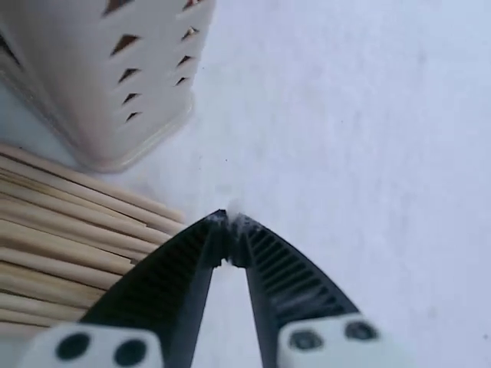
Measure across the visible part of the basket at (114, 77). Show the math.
Actual size ≈ 9.8 cm
Opposite edges: (10, 86), (191, 86)
Apparent size = 191 - 10 = 181 px
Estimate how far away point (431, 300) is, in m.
0.200
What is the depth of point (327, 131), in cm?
22.2
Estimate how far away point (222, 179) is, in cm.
19.6
